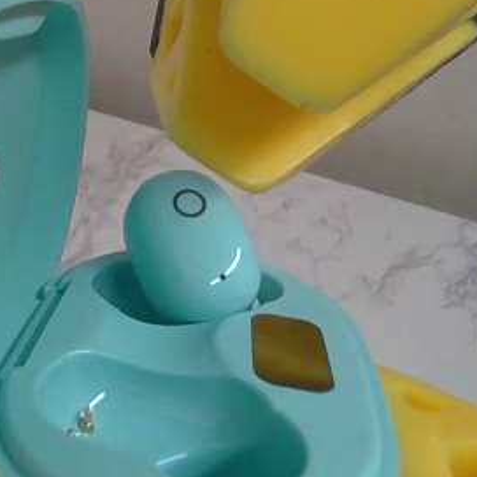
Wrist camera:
Find the distance between the seated earbud and the camera. (Unit: cm)
From the lens, the seated earbud is about 8.1 centimetres away.
Not the length, the width: how wide is the seated earbud in cm?
For the seated earbud, the width is 1.5 centimetres.
Need depth of the teal charging case from the camera. (Unit: cm)
The distance between the lens and the teal charging case is 6.6 centimetres.
